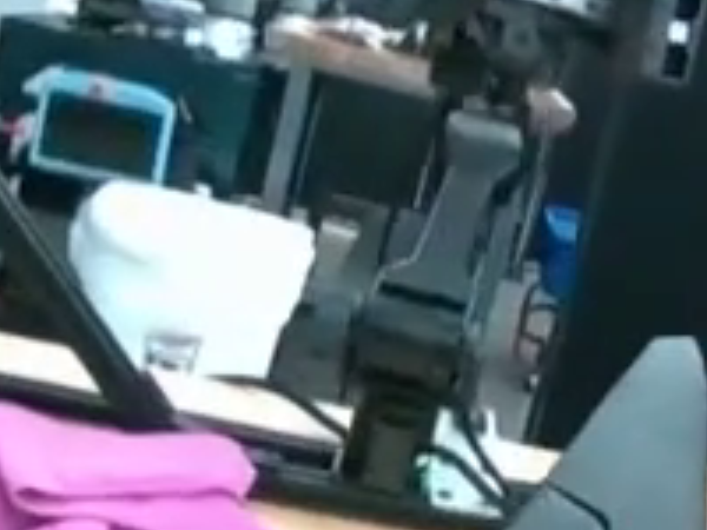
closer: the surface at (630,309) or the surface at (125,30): The surface at (630,309).
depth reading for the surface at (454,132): 70 centimeters.
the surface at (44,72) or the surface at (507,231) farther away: The surface at (44,72).
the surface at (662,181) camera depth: 161 centimeters.
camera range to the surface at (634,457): 8 centimeters.
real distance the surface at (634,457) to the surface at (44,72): 290 centimeters.
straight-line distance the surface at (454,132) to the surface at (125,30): 235 centimeters.
